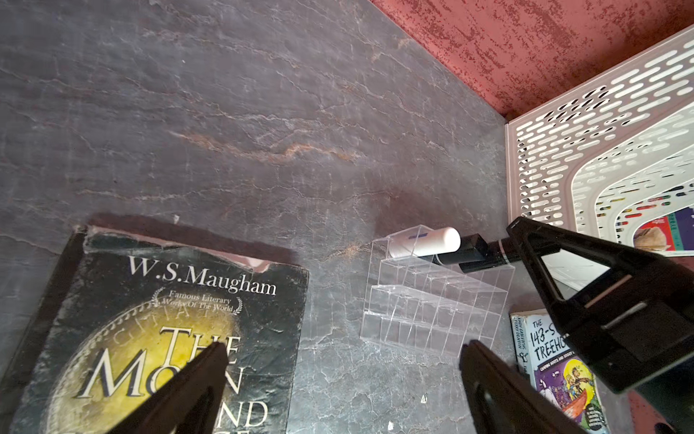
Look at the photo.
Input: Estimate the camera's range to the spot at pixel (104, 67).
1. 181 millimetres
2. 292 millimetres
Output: 1. 181 millimetres
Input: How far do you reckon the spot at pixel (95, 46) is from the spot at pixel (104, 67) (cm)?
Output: 1.6 centimetres.
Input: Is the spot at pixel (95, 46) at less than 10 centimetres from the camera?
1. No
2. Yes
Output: 1. No
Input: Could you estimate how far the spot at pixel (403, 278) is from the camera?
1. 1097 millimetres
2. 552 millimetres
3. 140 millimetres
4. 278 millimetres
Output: 4. 278 millimetres
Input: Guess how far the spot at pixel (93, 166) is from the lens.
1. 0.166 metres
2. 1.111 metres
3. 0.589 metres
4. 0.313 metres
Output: 1. 0.166 metres
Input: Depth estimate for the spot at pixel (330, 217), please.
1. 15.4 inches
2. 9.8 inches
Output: 2. 9.8 inches
